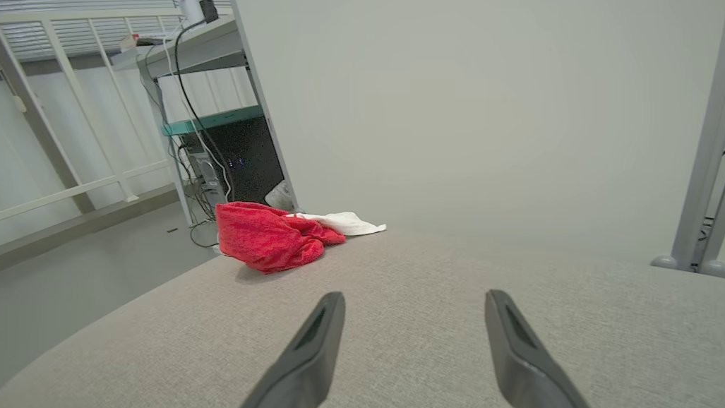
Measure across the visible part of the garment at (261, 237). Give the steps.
Actual span ≈ 12.1 cm
Opposite edges: (216, 222), (318, 256)
Span in the image = sqrt((318 - 216)^2 + (256 - 222)^2) = 108 px
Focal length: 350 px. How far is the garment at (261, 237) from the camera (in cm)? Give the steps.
Distance from the camera = focal length * actual span / span in the image = 350 * 12.1 / 108 = 39.2 cm
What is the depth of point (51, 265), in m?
1.759
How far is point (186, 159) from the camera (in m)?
1.656
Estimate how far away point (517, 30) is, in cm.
55.3
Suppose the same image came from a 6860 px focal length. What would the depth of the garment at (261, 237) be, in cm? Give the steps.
Distance from the camera = focal length * actual span / span in the image = 6860 * 12.1 / 108 = 768.6 cm
